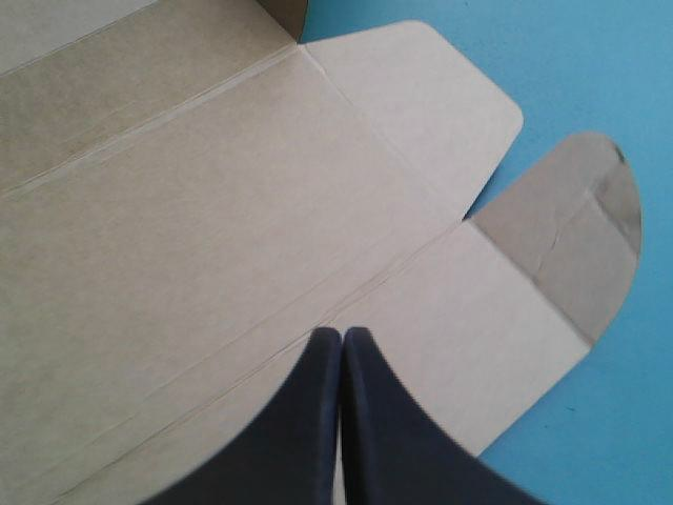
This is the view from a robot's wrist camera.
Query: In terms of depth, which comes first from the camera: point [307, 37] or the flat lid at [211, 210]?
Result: The flat lid at [211, 210], it seems.
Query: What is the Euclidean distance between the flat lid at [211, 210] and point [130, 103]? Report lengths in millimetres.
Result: That's roughly 113 millimetres.
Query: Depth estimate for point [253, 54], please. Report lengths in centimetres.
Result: 41.6 centimetres or so.
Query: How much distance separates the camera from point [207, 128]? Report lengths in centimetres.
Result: Maybe 36.8 centimetres.
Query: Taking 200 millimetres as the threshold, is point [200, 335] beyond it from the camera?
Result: Yes.
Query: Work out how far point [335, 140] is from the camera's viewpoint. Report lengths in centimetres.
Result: Depth: 37.3 centimetres.
